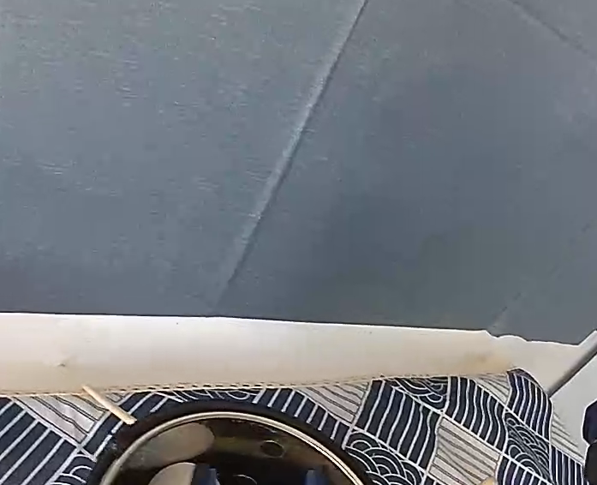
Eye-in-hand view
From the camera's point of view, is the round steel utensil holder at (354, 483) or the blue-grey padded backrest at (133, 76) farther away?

the blue-grey padded backrest

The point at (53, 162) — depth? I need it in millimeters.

About 268 mm.

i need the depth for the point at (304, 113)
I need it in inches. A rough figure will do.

12 in.

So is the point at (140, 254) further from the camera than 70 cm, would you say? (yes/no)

no

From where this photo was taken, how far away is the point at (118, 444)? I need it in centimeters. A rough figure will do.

14 cm, roughly.

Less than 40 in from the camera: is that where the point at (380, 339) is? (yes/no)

yes

